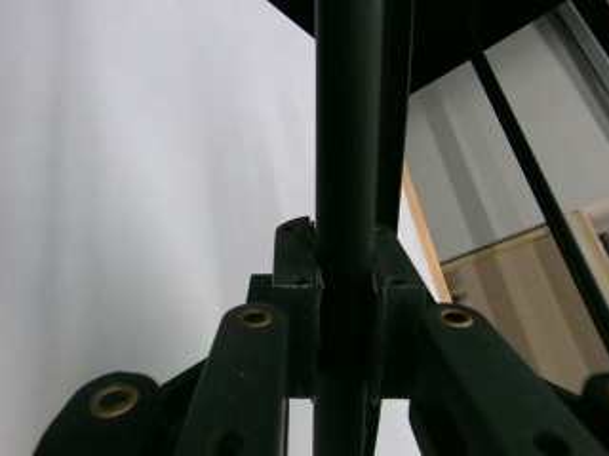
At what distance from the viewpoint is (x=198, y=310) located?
0.216m

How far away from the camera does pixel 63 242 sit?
176 millimetres

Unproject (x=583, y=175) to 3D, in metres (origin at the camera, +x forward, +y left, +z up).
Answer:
(1.268, -0.849, 0.159)

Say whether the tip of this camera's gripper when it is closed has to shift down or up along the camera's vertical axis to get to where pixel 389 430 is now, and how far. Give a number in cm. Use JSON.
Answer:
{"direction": "down", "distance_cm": 13.9}

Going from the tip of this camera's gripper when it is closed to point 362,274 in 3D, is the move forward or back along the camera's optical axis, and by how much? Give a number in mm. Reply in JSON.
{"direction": "back", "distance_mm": 30}

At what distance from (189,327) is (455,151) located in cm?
151.8

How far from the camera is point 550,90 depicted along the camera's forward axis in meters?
1.357

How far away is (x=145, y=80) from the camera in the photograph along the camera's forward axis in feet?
0.833

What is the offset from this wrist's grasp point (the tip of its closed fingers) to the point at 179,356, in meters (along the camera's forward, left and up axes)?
(0.084, 0.066, -0.054)

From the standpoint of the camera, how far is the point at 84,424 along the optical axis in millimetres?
49

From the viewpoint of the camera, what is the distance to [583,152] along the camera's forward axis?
1275mm

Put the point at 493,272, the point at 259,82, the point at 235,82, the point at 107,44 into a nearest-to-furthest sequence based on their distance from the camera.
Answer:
the point at 107,44 < the point at 235,82 < the point at 259,82 < the point at 493,272

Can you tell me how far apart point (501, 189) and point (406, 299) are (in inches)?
59.54

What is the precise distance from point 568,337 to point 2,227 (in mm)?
1459

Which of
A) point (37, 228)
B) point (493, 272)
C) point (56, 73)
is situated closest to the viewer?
point (37, 228)

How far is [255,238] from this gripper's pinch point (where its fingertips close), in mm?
166

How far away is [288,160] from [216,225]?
116mm

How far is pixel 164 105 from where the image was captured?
259 mm

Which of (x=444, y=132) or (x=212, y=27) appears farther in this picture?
(x=444, y=132)

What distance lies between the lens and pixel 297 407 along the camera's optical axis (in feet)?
0.808

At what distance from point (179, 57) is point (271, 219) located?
0.131m

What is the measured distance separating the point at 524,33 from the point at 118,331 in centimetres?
167.9

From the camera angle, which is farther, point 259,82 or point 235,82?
point 259,82

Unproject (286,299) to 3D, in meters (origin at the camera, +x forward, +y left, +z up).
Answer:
(0.075, 0.003, -0.013)

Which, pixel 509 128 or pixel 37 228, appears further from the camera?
pixel 509 128

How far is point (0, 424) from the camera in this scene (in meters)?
0.136

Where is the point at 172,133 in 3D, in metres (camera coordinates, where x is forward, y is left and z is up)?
(0.254, 0.082, 0.058)
